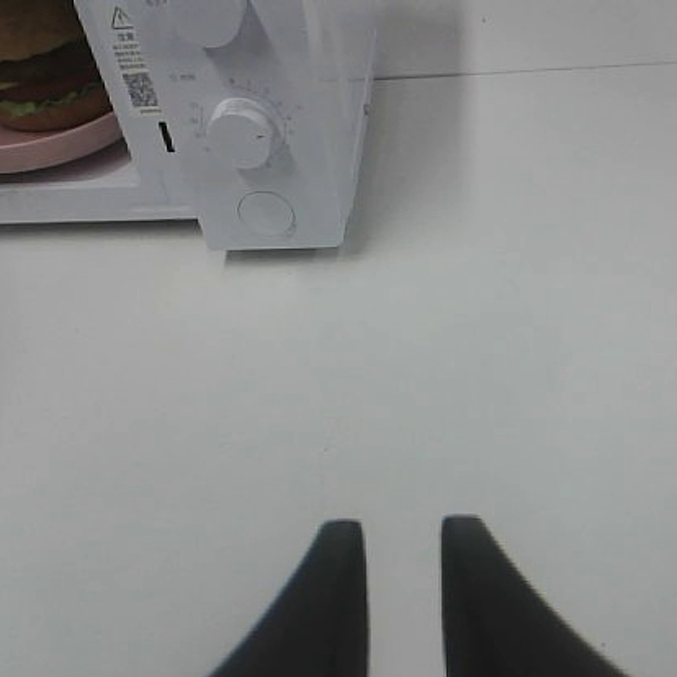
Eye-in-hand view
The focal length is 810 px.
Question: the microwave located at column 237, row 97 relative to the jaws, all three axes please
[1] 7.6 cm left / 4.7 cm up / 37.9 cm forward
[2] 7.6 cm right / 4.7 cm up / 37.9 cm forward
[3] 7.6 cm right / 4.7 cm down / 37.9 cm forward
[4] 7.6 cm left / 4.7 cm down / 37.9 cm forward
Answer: [1]

